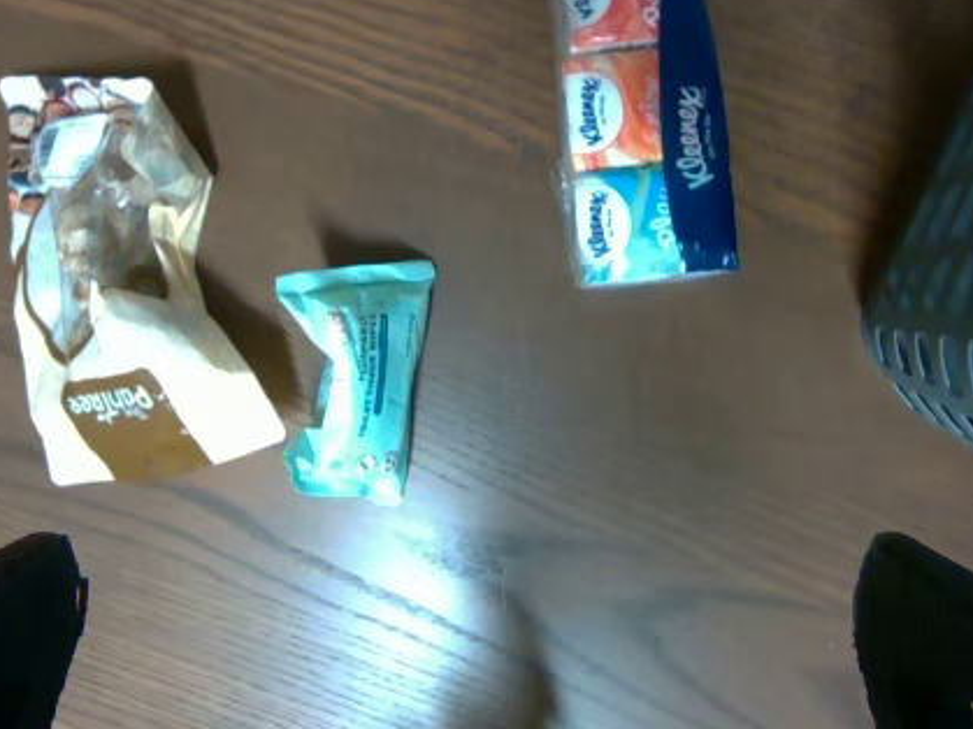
(1) Pushing the plastic packet seen at (646,159) away from the small teal soft packet seen at (356,307): right or left, camera view?
Solution: right
(2) Imagine wiping the image blank with a sideways stroke beginning at the left border. Does the snack bag seen at (149,407) vanish ahead of the centre point?
Solution: yes
(3) Viewing this photo upside down, on which side of the plastic packet seen at (646,159) does the small teal soft packet seen at (356,307) appear: right or left?
Solution: right
